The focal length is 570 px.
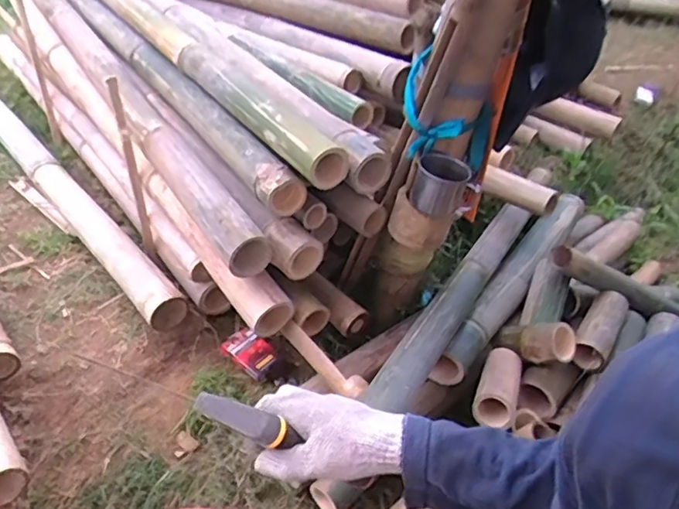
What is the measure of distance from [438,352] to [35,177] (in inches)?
39.17

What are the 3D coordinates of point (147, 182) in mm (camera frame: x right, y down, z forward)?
(-347, -131, 1031)

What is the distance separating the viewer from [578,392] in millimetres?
995

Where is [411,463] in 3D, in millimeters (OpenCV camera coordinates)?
(63, 181, 495)

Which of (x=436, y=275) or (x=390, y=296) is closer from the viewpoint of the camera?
(x=390, y=296)

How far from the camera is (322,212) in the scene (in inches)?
35.68

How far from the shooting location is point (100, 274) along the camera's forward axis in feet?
3.666

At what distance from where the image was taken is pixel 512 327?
103.6 cm

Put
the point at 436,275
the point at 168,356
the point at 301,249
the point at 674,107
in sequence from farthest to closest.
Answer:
the point at 674,107 > the point at 436,275 > the point at 168,356 > the point at 301,249

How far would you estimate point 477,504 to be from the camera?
498 millimetres

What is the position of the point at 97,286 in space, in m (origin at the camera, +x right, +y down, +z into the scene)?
(-0.463, 0.062, 1.094)

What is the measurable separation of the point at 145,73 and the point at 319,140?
59.6 centimetres

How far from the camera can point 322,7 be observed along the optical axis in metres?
1.330

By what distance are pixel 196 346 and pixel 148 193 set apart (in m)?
0.291

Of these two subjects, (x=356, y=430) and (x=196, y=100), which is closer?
(x=356, y=430)

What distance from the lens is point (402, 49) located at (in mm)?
1221

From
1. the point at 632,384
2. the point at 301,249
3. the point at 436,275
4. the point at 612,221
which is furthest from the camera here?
the point at 612,221

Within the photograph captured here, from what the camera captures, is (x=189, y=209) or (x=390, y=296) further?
(x=390, y=296)

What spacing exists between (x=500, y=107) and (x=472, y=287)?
31.9 cm

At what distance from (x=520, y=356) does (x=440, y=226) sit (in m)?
0.311

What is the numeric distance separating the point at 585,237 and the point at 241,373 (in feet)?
3.081

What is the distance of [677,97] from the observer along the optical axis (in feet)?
6.839

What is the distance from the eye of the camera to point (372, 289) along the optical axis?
1.055 meters
